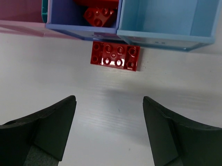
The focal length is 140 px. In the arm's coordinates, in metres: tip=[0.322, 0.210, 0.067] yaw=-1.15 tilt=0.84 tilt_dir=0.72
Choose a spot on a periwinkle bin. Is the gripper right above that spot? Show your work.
Periwinkle bin: at (65, 15)
Where the gripper would land: (121, 92)
Error right in the picture: about -0.053 m
Error up in the picture: about 0.096 m
Picture right, in the arm's axes = (cos(yaw), sin(yaw)) = (cos(-1.15), sin(-1.15)) = (0.408, -0.913)
Picture up, in the arm's axes = (-sin(yaw), cos(yaw)) = (0.913, 0.408)
Move = error right * picture right + error up * picture up = -0.053 * (0.408, -0.913) + 0.096 * (0.913, 0.408) = (0.066, 0.088) m
Target = tip + move = (0.322, 0.210) + (0.066, 0.088) = (0.388, 0.298) m
Distance to move = sqrt(0.066^2 + 0.088^2) = 0.110 m
Lined up (within 0.02 m)? 0.110 >= 0.02, so no
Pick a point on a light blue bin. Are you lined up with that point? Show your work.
Light blue bin: at (163, 17)
Where the gripper would land: (121, 92)
Error right in the picture: about 0.055 m
Error up in the picture: about 0.099 m
Picture right, in the arm's axes = (cos(yaw), sin(yaw)) = (cos(-1.15), sin(-1.15)) = (0.408, -0.913)
Picture up, in the arm's axes = (-sin(yaw), cos(yaw)) = (0.913, 0.408)
Move = error right * picture right + error up * picture up = 0.055 * (0.408, -0.913) + 0.099 * (0.913, 0.408) = (0.113, -0.010) m
Target = tip + move = (0.322, 0.210) + (0.113, -0.010) = (0.435, 0.200) m
Distance to move = sqrt(0.113^2 + (-0.010)^2) = 0.113 m
Lined up (within 0.02 m)? 0.113 >= 0.02, so no
